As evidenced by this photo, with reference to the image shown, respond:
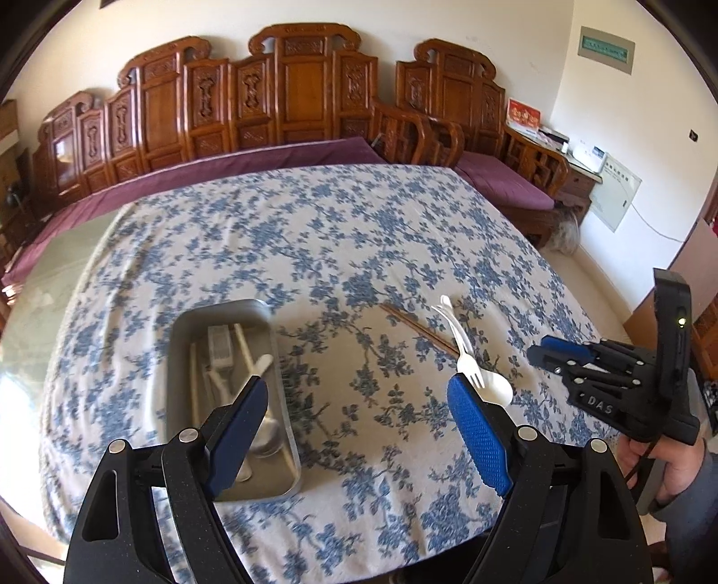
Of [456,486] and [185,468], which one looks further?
[456,486]

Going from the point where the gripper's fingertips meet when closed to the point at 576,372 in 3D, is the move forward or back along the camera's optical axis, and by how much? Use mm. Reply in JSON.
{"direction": "forward", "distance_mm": 26}

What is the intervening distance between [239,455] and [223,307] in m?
0.239

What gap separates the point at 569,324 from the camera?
38.3 cm

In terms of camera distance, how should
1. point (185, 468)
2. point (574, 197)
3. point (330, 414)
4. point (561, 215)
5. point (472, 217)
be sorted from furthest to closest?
point (561, 215) > point (574, 197) > point (472, 217) > point (330, 414) > point (185, 468)

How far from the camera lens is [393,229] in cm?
49.6

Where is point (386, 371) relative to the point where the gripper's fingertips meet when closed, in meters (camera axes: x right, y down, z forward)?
(0.032, 0.041, 0.181)

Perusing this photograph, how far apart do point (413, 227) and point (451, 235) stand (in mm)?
78

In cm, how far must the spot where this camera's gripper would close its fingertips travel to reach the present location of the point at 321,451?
16.3

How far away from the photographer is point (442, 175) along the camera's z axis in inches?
27.99

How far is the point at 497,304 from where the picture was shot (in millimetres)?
396

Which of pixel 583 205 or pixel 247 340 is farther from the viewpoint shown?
pixel 583 205

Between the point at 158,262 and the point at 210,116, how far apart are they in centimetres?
100.5

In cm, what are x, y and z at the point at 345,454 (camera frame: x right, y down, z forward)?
(-1.3, 14.7, 24.5)

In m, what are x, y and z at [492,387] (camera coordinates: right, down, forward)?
(0.158, 0.097, 0.290)

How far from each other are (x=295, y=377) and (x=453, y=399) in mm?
217

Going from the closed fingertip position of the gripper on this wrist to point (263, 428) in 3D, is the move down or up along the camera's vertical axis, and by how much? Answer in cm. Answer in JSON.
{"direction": "down", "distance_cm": 8.0}

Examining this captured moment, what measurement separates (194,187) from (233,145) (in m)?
0.655

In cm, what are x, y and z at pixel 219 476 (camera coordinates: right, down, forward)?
(-4.4, 5.3, 6.6)

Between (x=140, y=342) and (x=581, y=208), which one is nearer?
(x=140, y=342)

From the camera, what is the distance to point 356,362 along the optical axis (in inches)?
12.42

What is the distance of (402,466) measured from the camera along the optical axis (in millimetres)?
241

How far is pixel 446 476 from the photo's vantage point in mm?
234

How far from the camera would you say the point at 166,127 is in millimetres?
863

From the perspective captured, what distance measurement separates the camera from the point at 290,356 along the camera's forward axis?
312 mm

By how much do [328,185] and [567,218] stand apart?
1602mm

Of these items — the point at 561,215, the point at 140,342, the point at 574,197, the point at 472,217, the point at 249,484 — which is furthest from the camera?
the point at 561,215
